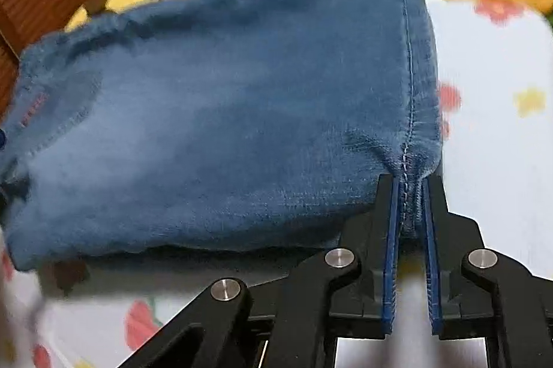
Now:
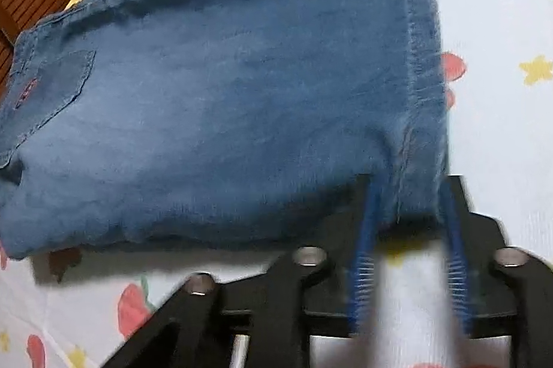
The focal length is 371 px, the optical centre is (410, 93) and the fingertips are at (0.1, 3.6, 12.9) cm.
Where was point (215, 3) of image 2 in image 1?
[219, 28]
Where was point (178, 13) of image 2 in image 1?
[182, 36]
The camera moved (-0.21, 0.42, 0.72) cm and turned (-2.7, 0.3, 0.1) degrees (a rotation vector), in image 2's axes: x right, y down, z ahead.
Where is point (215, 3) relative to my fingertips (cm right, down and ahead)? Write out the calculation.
Same point in image 1: (219, 28)
Lens distortion: too large to triangulate
Estimated depth ≈ 22.2 cm
Right of the camera ≈ -13.2 cm
Down from the camera ≈ -6.1 cm
Offset = (right, down, depth) - fingertips = (-13.2, -6.1, 22.2) - (0.1, 3.6, 12.9) = (-13.3, -9.7, 9.3) cm
Between the fingers? no
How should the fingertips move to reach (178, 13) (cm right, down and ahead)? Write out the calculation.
Same point in image 1: (182, 36)
Lens distortion: too large to triangulate
Estimated depth ≈ 22.2 cm
Right of the camera ≈ -16.5 cm
Down from the camera ≈ -5.7 cm
Offset = (right, down, depth) - fingertips = (-16.5, -5.7, 22.2) - (0.1, 3.6, 12.9) = (-16.6, -9.3, 9.3) cm
Between the fingers? no
